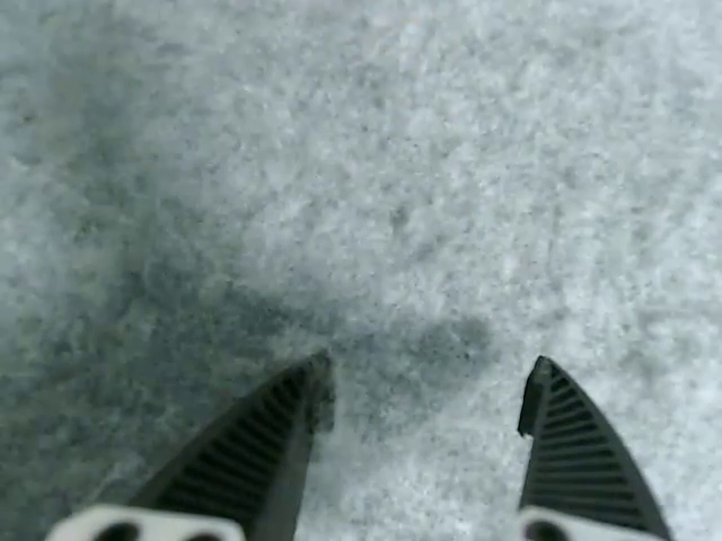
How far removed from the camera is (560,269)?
0.14 meters

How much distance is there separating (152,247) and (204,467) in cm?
7.3

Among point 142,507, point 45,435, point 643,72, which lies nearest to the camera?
point 142,507

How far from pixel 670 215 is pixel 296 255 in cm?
10.6

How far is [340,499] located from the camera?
0.13 meters

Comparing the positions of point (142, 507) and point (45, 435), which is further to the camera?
point (45, 435)

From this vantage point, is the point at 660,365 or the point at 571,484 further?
the point at 660,365

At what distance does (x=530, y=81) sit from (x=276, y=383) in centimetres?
11.2

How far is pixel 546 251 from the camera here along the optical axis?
14.2 centimetres

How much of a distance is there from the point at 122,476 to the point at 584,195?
145mm

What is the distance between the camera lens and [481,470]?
13.2 cm

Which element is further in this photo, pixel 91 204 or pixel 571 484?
pixel 91 204

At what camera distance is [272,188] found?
143 millimetres

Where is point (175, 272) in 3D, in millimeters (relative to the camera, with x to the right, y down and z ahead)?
(-54, 0, 138)

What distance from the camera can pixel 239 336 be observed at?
136mm

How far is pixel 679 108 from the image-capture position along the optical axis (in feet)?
0.49

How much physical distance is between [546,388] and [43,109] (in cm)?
15.2

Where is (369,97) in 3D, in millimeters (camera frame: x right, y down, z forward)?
(-1, -50, 148)

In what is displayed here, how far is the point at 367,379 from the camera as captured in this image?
0.14m

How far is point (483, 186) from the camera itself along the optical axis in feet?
0.47

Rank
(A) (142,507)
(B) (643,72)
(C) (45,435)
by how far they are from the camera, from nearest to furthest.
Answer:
(A) (142,507)
(C) (45,435)
(B) (643,72)

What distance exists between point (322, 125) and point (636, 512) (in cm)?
11.8

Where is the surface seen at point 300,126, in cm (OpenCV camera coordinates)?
(-2.1, -4.1, 14.6)
